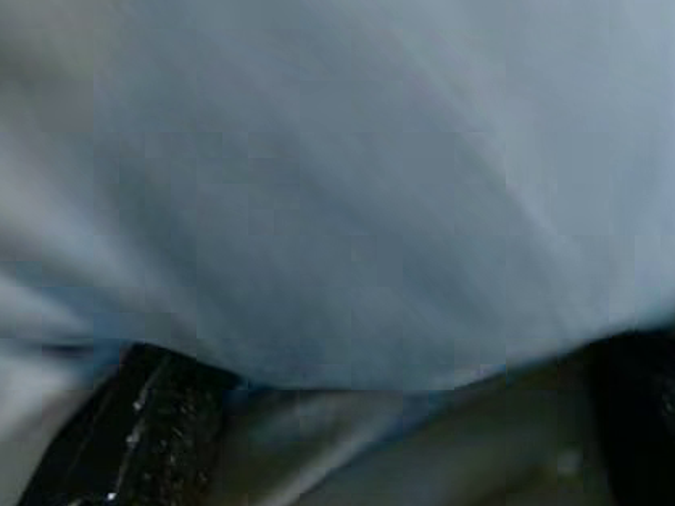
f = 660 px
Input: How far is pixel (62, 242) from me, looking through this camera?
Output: 7cm
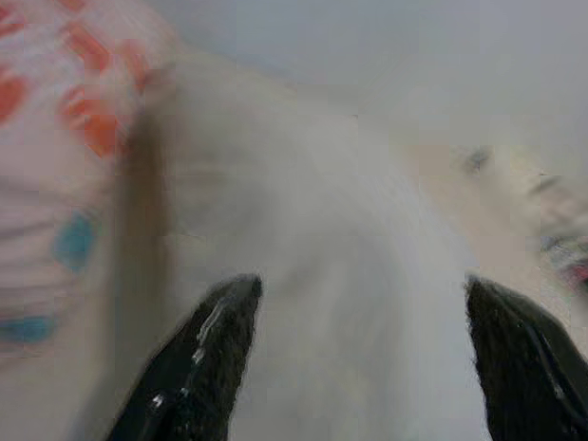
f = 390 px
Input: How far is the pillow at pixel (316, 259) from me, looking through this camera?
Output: 25cm
